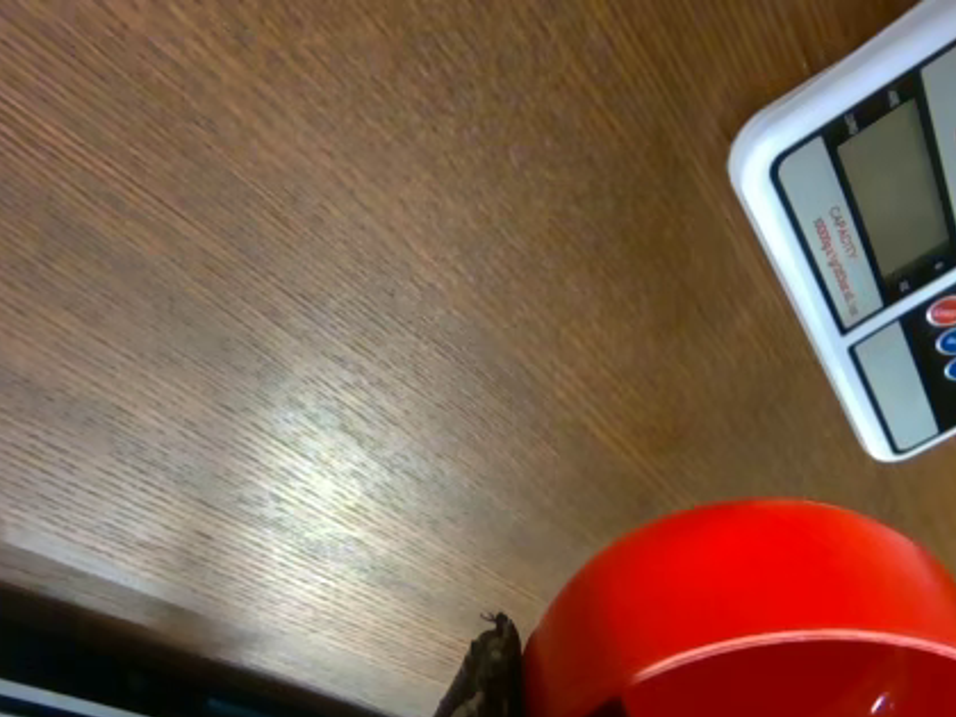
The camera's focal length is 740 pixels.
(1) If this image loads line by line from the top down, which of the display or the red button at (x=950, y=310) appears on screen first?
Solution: the display
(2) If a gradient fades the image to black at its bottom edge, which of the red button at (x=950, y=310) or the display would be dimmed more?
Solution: the red button
